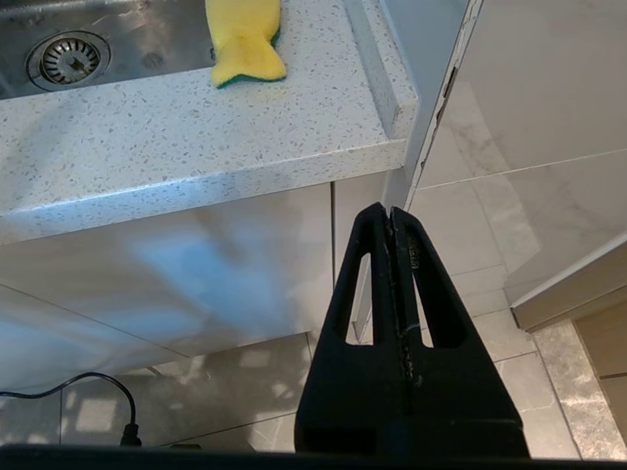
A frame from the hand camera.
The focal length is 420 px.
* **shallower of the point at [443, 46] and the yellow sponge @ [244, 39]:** The point at [443, 46]
